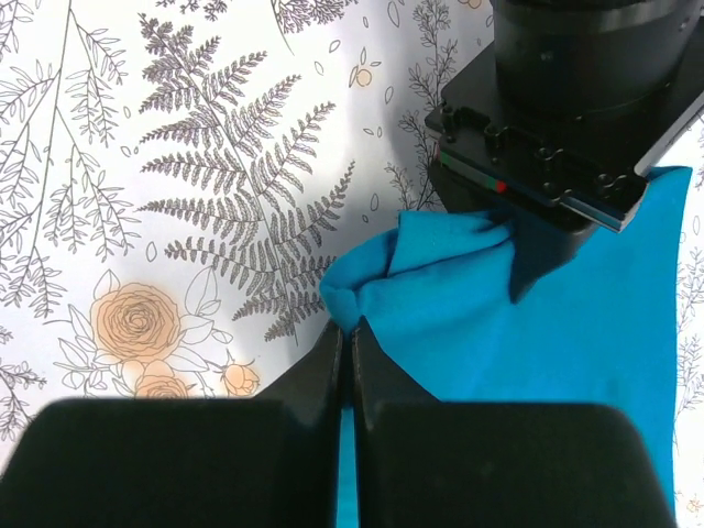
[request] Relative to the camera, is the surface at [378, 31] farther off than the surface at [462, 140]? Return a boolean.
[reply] true
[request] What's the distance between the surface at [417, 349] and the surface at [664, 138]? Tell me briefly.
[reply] Just about 122 mm.
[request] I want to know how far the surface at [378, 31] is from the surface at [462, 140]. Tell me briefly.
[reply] About 84 mm apart.
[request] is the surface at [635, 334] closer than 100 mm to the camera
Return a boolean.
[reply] false
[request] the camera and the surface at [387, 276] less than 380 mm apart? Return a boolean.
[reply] true
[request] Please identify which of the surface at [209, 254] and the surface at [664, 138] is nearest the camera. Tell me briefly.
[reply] It looks like the surface at [664, 138] is nearer.
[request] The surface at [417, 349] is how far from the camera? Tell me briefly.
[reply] Around 200 mm.
